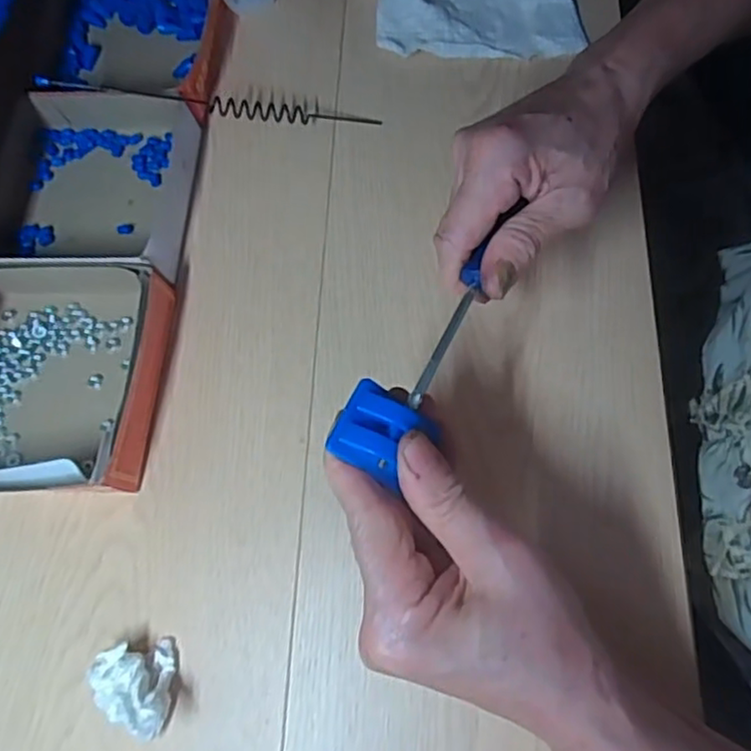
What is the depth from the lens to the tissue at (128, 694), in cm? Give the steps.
Edges: (143, 638), (143, 740)
Real size across the line of sight ≈ 4.7 cm
Apparent size = 740 − 638 = 102 px
Focal length ≈ 660 px
Distance = focal length × real size / apparent size = 660 × 4.7 / 102 = 30.4 cm
